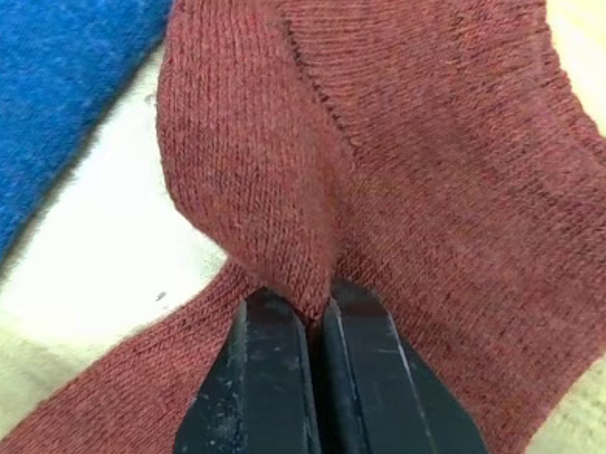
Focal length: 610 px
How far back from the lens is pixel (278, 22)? 9.6cm
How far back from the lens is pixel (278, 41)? 9.6cm
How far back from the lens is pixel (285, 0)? 9.6cm
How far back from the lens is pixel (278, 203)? 8.7cm
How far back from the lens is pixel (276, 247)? 8.5cm
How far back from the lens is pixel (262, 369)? 7.0cm
